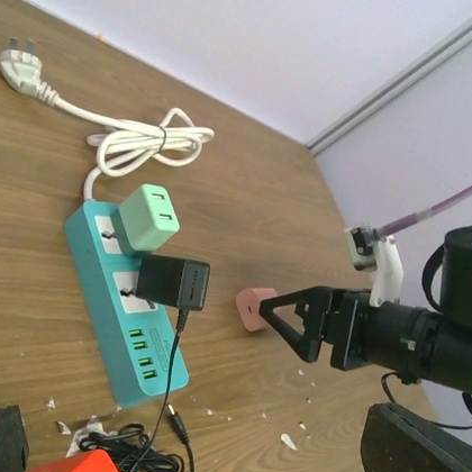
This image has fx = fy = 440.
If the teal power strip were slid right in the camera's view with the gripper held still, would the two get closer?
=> Yes.
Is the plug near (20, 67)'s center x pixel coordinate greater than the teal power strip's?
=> No.
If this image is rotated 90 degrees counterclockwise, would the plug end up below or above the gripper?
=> Below.
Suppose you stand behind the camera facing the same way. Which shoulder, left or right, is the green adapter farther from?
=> Right.
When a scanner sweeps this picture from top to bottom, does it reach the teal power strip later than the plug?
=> Yes.
